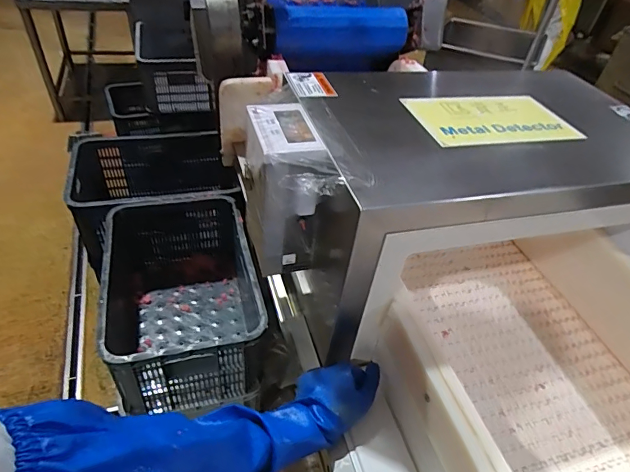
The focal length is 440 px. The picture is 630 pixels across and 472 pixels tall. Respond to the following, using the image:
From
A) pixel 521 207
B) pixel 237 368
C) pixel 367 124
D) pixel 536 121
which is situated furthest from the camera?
pixel 237 368

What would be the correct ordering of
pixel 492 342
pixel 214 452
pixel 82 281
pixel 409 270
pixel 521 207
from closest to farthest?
pixel 214 452, pixel 521 207, pixel 492 342, pixel 409 270, pixel 82 281

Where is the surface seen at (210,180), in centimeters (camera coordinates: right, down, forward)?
(-39.8, -21.3, 166.6)

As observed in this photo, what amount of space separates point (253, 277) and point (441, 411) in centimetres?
64.8

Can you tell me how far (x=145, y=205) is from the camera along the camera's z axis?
1.222 metres

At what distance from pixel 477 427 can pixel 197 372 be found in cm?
67.6

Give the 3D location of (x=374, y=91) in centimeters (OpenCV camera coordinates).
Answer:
(9.6, -23.4, 70.8)

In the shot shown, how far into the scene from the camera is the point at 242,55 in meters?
1.311

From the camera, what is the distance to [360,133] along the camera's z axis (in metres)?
0.588

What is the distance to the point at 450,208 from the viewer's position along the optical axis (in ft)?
1.685

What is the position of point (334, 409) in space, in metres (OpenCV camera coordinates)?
(0.027, 0.239, 0.600)

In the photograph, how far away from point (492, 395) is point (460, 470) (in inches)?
8.79

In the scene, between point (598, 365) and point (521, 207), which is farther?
point (598, 365)

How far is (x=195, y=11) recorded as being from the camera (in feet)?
5.123

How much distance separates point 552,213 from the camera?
57.6 cm

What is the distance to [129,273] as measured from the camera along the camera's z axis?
1354mm

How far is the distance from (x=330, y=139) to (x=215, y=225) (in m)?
0.867

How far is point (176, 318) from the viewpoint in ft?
4.004

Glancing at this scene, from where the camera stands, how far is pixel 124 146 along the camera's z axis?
4.950 feet

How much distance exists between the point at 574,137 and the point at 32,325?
6.223 feet

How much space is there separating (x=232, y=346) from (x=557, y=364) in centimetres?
62.6

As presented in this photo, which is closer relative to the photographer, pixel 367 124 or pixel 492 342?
pixel 367 124

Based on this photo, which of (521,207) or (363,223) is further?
(521,207)
